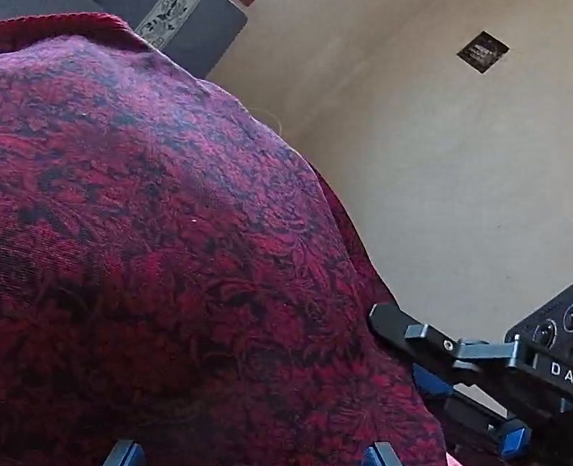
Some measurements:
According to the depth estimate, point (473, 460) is 0.8 ft from the camera.
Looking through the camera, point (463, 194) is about 5.5 ft away.
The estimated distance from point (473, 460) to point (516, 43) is 6.5 ft.
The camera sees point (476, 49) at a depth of 5.8 ft.
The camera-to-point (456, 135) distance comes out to 5.7 ft.
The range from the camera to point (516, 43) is 5.5 ft.
